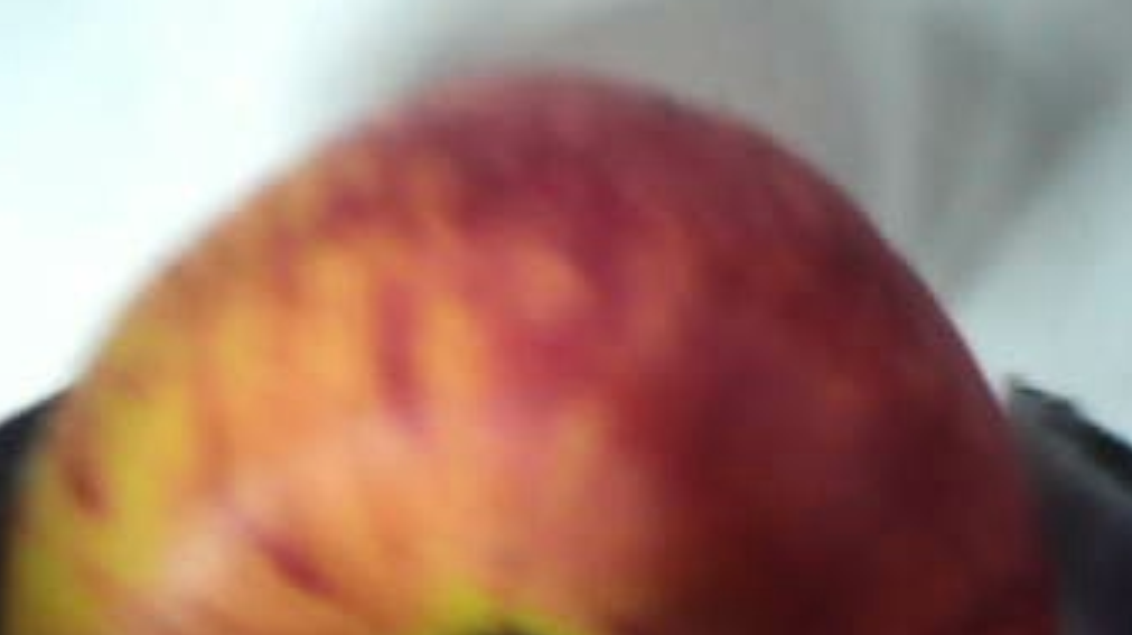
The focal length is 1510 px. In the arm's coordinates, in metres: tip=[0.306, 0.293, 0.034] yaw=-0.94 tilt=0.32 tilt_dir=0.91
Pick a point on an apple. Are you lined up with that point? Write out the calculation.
Apple: pixel (529, 502)
Spot straight below the gripper: (582, 419)
Offset right in the picture ≈ 0.001 m
Offset up in the picture ≈ 0.008 m (measured parallel to the ground, though from here the point appears below the landing spot)
Picture right, in the arm's axes = (cos(yaw), sin(yaw)) = (cos(-0.94), sin(-0.94)) = (0.590, -0.808)
Picture up, in the arm's axes = (-sin(yaw), cos(yaw)) = (0.808, 0.590)
Move = offset right × picture right + offset up × picture up = 0.001 × (0.590, -0.808) + 0.008 × (0.808, 0.590) = (0.007, 0.004) m
Target = tip + move = (0.306, 0.293) + (0.007, 0.004) = (0.313, 0.297) m
Length of the move = √(0.007² + 0.004²) = 0.008 m
Lined up (within 0.02 m)? 0.008 < 0.02, so yes
